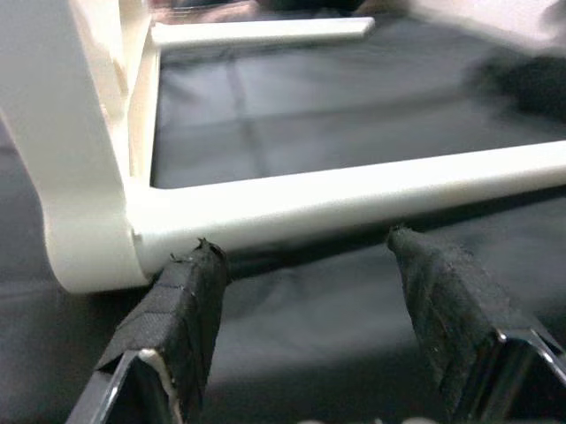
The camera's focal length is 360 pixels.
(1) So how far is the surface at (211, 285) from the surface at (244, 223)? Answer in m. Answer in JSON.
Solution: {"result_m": 0.096}
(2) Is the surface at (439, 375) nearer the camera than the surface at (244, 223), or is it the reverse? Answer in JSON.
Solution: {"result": "surface at (439, 375)"}
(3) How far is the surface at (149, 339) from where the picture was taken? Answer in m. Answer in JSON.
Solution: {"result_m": 0.063}
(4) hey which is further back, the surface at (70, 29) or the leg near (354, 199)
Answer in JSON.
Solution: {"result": "leg near (354, 199)"}
